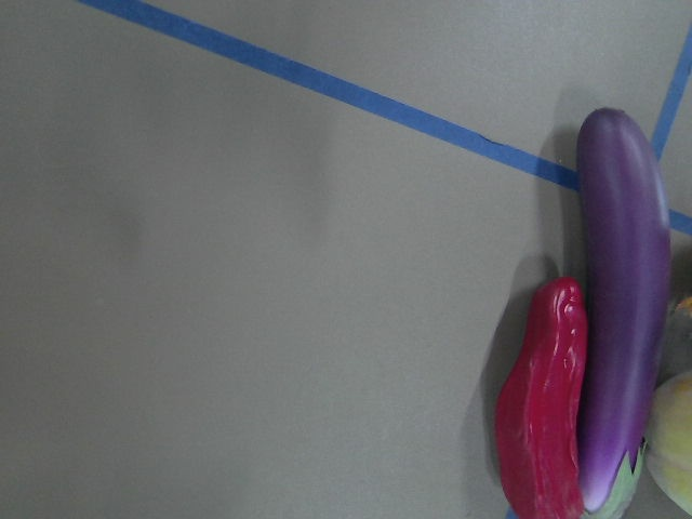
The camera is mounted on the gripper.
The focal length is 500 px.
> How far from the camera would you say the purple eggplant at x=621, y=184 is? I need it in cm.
Roughly 24.8 centimeters from the viewpoint.
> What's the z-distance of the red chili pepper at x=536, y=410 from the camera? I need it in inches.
I'd estimate 10.3 inches.
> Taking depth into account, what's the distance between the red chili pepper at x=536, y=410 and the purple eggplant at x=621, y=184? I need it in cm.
Close to 12.2 centimeters.
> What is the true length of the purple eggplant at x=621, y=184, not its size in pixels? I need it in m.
I make the purple eggplant at x=621, y=184 about 0.182 meters.
